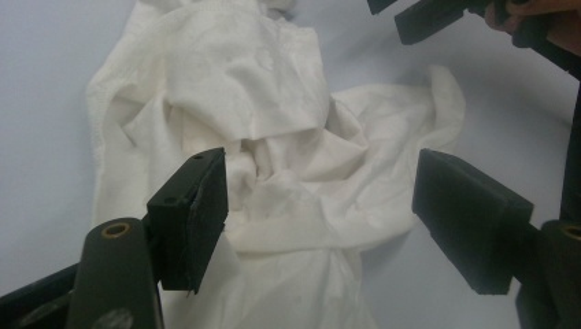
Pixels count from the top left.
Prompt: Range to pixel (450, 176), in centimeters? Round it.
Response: Its depth is about 9 centimeters.

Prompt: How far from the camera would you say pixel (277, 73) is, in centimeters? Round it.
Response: 17 centimeters or so.

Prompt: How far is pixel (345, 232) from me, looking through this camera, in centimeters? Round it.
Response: I'd estimate 16 centimeters.

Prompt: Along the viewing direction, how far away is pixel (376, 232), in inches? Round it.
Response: 6 inches or so.

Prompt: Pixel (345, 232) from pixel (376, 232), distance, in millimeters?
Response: 17 millimeters

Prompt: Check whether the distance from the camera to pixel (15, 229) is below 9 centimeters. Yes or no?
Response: No

